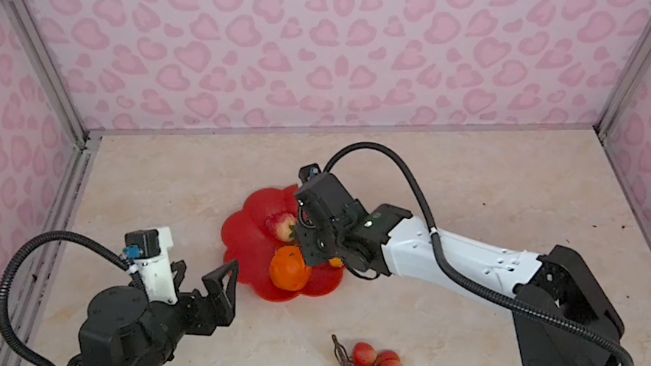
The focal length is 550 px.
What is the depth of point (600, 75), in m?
1.17
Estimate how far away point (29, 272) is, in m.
1.06
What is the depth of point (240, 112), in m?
1.23
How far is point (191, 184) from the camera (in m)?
1.14
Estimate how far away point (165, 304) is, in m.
0.65
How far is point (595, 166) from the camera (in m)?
1.19
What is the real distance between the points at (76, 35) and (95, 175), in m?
0.29
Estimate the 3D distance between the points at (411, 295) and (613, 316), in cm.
45.2
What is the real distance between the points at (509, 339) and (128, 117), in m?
0.91
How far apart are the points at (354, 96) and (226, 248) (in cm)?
44.8
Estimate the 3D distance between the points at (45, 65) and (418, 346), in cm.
89.2
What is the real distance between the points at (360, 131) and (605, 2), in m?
0.54
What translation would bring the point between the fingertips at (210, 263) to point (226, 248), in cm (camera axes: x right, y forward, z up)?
-1.7, 24.3, -1.0
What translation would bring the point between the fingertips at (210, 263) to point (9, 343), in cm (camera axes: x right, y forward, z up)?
-14.1, -23.8, -3.7
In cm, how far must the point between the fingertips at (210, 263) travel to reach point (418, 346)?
39.4
